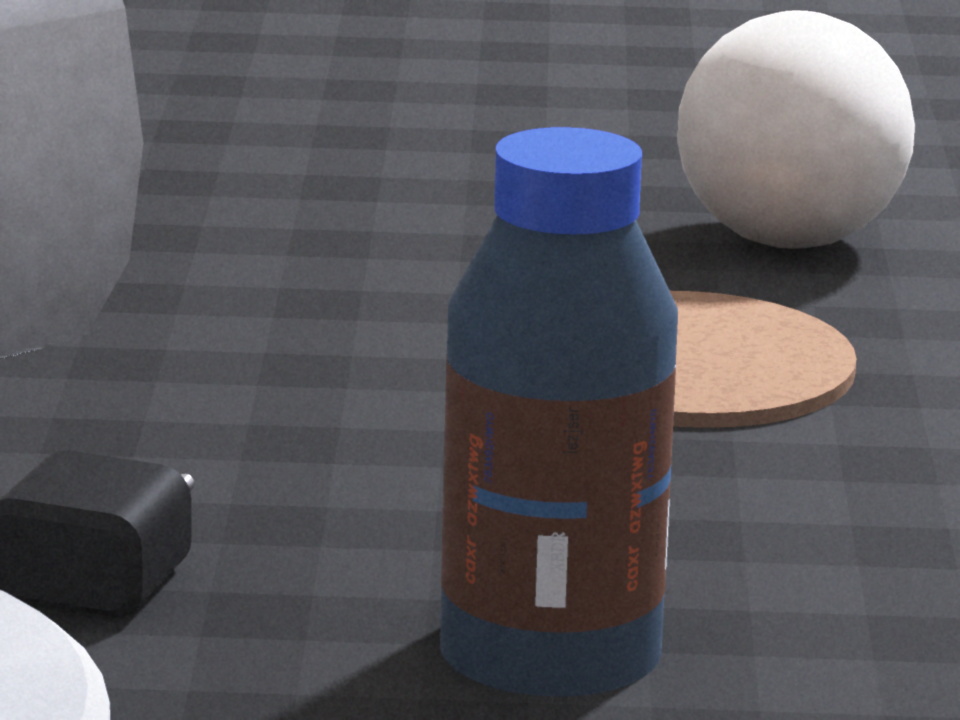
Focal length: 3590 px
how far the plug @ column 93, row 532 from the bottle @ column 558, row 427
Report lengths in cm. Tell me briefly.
Around 11.1 cm, point to point.

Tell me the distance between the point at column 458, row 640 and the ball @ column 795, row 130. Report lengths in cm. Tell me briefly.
About 26.5 cm apart.

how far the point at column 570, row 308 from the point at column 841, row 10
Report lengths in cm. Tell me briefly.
Close to 54.6 cm.

